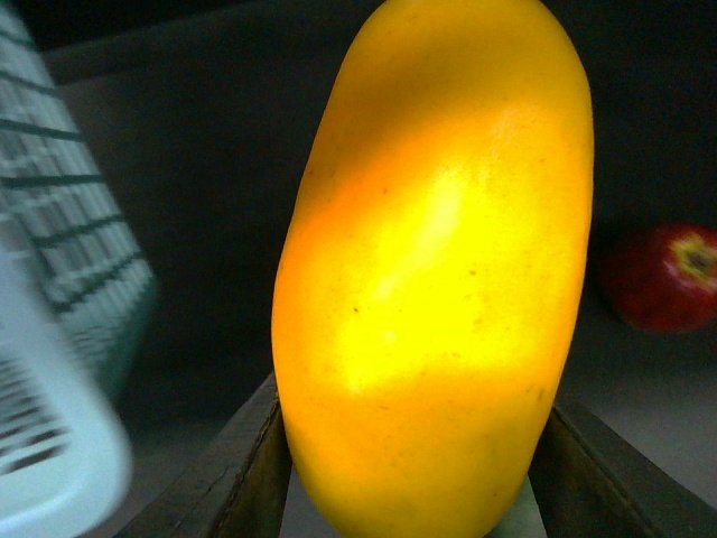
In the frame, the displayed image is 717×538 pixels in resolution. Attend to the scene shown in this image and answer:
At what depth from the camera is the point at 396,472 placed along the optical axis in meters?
0.069

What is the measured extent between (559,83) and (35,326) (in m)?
0.155

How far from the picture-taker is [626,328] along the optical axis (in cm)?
31.4

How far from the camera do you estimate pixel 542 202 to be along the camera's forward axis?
0.209 feet

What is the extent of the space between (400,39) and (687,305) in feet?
0.936

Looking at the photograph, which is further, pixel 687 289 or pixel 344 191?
pixel 687 289

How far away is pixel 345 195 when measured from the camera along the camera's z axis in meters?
0.068

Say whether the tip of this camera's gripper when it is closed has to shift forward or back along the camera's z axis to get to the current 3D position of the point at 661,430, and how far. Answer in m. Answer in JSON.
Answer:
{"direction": "forward", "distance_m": 0.196}

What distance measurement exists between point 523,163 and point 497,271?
16 mm

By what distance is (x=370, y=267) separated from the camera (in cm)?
6.5

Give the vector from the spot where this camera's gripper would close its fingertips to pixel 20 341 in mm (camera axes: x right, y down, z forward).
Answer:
(-113, -2, 37)

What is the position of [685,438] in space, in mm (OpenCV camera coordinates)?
(217, 109, 294)

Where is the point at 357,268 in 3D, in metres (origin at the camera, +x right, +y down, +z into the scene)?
(0.000, -0.001, 0.066)

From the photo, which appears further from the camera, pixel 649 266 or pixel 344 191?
pixel 649 266

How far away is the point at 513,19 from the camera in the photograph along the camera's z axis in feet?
0.221

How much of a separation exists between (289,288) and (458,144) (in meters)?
0.035

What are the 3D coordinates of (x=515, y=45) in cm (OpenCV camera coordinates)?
(2.3, -3.4, 6.5)

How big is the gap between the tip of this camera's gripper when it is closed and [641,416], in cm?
28.0

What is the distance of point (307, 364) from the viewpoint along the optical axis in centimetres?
7.1

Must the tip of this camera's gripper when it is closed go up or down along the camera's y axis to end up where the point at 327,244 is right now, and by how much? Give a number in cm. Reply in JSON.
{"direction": "up", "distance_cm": 2.7}

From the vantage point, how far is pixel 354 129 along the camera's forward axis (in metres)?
0.069

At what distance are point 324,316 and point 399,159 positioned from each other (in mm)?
26

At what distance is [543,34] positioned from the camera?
0.223ft
